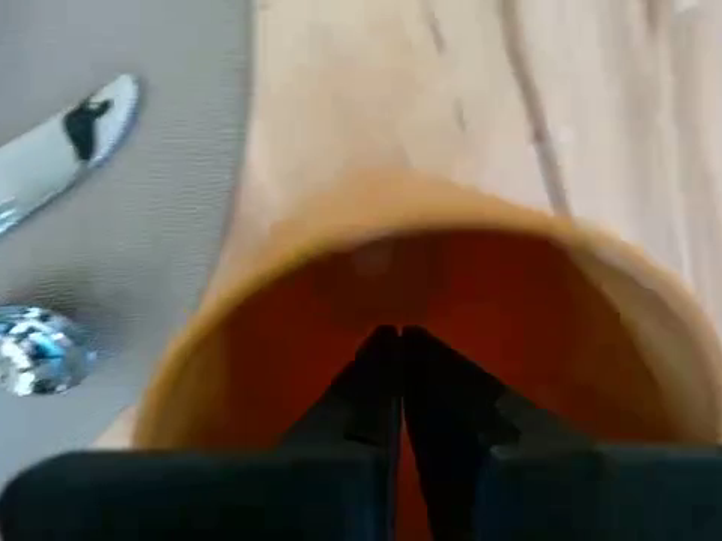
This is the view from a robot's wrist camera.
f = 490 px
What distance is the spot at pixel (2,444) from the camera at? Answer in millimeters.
The estimated depth of the spot at pixel (2,444) from the camera is 171 millimeters.
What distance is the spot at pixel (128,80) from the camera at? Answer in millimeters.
The estimated depth of the spot at pixel (128,80) from the camera is 136 millimeters.
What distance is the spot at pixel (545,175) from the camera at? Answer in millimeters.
The estimated depth of the spot at pixel (545,175) from the camera is 152 millimeters.
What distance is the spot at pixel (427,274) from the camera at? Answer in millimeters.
The estimated depth of the spot at pixel (427,274) from the camera is 163 millimeters.
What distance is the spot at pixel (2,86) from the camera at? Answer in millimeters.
The estimated depth of the spot at pixel (2,86) from the camera is 136 millimeters.
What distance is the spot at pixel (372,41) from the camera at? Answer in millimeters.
The estimated depth of the spot at pixel (372,41) from the camera is 138 millimeters.
